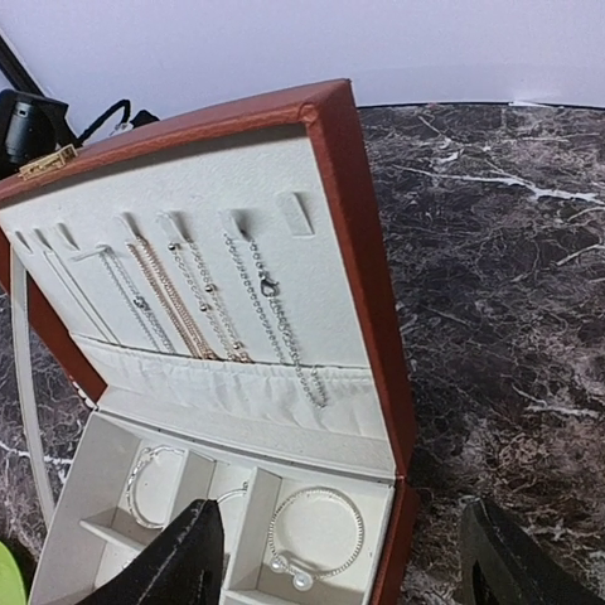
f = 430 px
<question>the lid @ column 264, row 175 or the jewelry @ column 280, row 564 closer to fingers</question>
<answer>the lid</answer>
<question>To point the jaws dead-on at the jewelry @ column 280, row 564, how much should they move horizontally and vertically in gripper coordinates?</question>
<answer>left: 3.7 cm / down: 15.7 cm</answer>
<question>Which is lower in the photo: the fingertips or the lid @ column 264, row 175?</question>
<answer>the fingertips</answer>
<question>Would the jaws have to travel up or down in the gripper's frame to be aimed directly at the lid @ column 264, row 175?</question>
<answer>up</answer>
